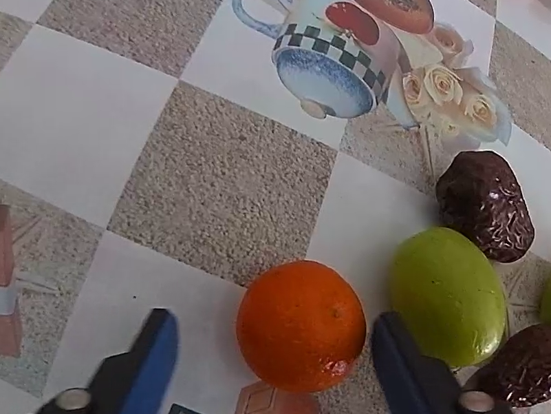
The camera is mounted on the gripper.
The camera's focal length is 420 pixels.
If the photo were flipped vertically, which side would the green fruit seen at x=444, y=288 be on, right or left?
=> Right.
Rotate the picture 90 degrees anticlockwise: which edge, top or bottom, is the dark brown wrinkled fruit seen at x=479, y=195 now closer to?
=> Top.
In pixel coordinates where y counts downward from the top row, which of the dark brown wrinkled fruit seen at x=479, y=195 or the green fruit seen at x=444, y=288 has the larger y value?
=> The green fruit.
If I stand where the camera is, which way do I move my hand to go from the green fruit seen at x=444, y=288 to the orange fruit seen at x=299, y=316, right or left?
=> Left.
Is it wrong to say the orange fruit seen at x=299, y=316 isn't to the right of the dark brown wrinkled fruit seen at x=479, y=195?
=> No.
